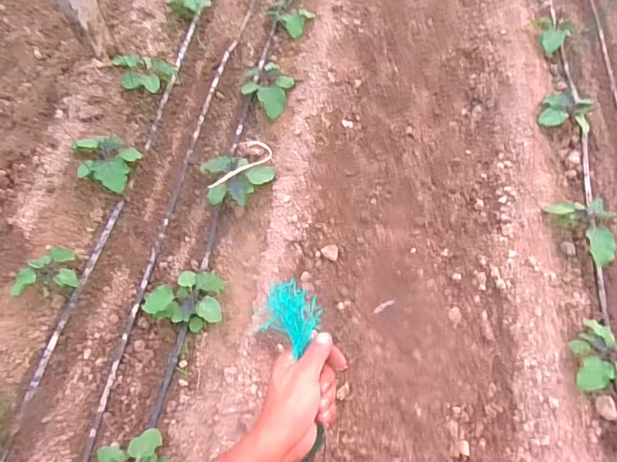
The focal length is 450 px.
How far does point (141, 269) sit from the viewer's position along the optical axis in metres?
1.706

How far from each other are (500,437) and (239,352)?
0.850m

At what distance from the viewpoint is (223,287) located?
1.586m

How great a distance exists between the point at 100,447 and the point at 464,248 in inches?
55.41

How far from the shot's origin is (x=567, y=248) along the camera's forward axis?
1.732 metres

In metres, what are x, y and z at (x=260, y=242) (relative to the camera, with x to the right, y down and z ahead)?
(-0.179, 0.042, 1.656)

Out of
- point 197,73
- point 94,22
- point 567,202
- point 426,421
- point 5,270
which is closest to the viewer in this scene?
point 426,421

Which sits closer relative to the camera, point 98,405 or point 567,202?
point 98,405

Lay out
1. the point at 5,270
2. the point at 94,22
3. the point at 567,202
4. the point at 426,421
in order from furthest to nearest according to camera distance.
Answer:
the point at 94,22, the point at 567,202, the point at 5,270, the point at 426,421

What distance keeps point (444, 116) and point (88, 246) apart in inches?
64.28

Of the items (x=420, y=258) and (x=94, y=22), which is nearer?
(x=420, y=258)

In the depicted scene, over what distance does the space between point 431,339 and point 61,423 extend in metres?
1.240

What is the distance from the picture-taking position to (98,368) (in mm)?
1524

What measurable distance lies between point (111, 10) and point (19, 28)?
1.533 feet

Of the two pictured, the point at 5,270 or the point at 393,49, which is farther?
the point at 393,49

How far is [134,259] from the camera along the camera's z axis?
1.727 metres

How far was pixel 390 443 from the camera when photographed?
4.548 ft

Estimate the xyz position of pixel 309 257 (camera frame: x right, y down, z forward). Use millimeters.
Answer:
(4, 99, 1650)

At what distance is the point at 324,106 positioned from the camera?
2.000m

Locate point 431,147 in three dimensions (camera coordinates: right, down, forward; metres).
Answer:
(0.538, -0.365, 1.959)

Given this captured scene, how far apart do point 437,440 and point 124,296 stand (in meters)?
1.181

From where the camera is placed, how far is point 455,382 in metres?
1.445

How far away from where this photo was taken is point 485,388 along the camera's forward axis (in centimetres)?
144.9
